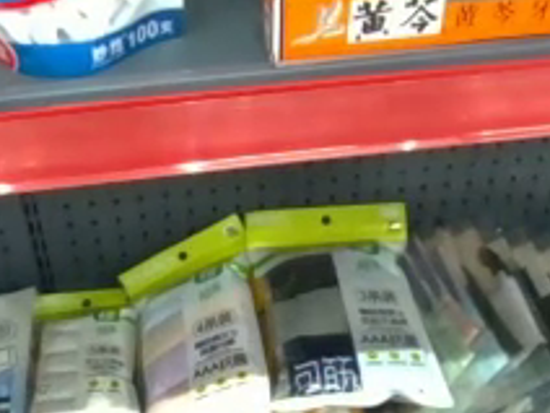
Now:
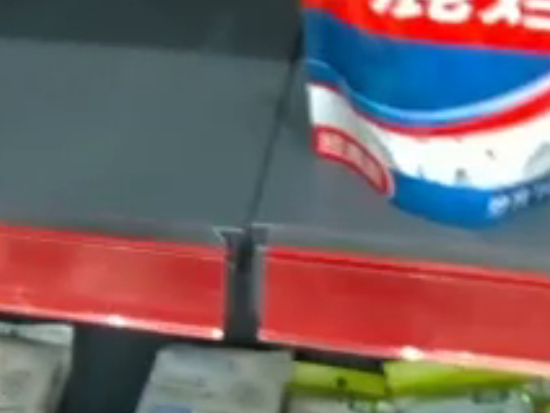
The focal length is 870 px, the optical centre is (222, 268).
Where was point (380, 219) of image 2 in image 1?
[11, 84]
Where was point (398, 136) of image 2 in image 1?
[5, 12]
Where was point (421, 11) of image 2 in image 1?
out of view
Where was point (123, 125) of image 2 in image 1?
out of view
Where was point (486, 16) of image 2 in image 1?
out of view
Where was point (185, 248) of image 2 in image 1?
out of view
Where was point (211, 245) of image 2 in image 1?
out of view
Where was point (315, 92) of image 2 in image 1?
out of view
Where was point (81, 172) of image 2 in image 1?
out of view
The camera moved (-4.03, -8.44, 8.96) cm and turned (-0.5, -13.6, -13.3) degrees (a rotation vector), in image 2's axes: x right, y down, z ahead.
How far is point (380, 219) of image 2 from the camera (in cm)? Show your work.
Match in image 1: (11, 84)
Lens distortion: small
With the camera's turn undone = (11, 84) rotated by (0.5, 13.6, 13.3) degrees = (267, 61)
Disparity in y = 61 - 219 = -158 px
Pixels from centre = 61 - 268 = -207 px
Depth = (focal length * move down - pixels from centre * move ahead) / disparity = (870 * (-8.44) - (-207) * 8.96) / (-158) = (-7342.8 - (-1854.72)) / (-158) = -5488.08 / (-158) = 34.7 cm
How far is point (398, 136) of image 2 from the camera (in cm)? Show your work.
Match in image 1: (5, 12)
Lens distortion: small
With the camera's turn undone = (5, 12) rotated by (0.5, 13.6, 13.3) degrees = (277, -9)
Disparity in y = -9 - 136 = -145 px
Pixels from centre = -9 - 268 = -277 px
Depth = (focal length * move down - pixels from centre * move ahead) / disparity = (870 * (-8.44) - (-277) * 8.96) / (-145) = (-7342.8 - (-2481.92)) / (-145) = -4860.88 / (-145) = 33.5 cm
